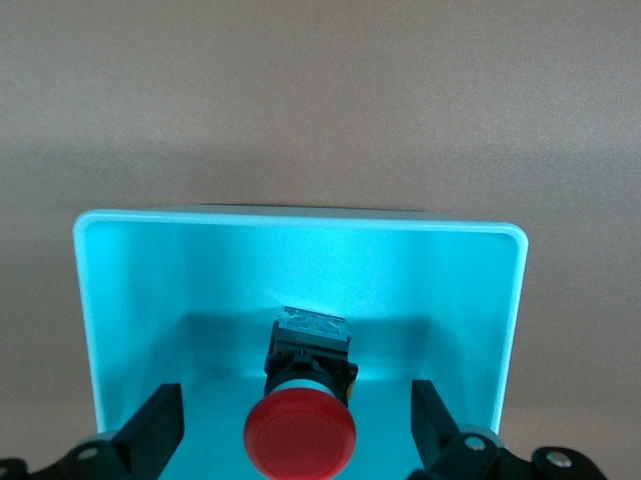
side shift to align with the red button near (300, 434):
Right by 0.3 cm
the red button near (300, 434) depth value:
12.5 cm
